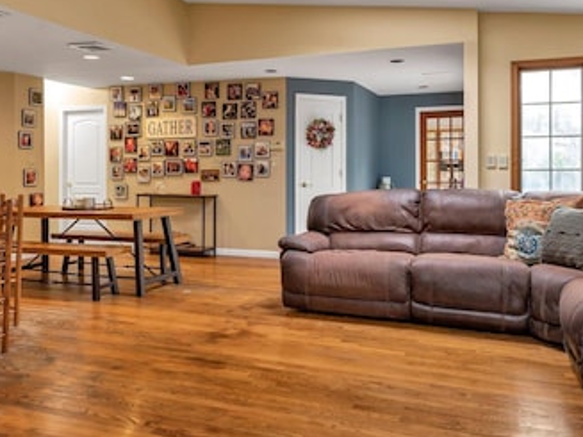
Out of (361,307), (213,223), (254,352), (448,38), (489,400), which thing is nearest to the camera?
(489,400)

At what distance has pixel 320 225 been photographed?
5.09 metres

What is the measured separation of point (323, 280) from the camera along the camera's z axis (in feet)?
14.6

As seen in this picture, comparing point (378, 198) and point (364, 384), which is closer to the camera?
point (364, 384)

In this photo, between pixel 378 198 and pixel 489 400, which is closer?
pixel 489 400

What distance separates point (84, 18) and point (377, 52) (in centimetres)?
289

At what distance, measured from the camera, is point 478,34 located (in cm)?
557

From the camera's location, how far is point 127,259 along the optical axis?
23.4 ft

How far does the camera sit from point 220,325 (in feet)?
13.9

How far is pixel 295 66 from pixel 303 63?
0.24 metres

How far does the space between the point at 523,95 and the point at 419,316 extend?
2.66m

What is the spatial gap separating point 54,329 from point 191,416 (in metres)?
1.85

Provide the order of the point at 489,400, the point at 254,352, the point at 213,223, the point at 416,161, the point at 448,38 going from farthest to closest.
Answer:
the point at 416,161 → the point at 213,223 → the point at 448,38 → the point at 254,352 → the point at 489,400

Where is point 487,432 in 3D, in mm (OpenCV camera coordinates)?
(812, 880, 2556)

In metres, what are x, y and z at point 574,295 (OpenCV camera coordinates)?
(1.53, 0.40, 3.27)

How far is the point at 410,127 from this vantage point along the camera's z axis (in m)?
9.38

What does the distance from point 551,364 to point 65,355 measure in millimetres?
2796

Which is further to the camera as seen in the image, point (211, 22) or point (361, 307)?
point (211, 22)

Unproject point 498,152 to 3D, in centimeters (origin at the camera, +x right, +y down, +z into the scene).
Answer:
(197, -64, 564)

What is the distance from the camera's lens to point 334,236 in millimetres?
5019

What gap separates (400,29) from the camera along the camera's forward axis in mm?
5725

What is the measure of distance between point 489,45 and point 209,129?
3.62m

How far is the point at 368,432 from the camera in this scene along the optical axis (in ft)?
8.35
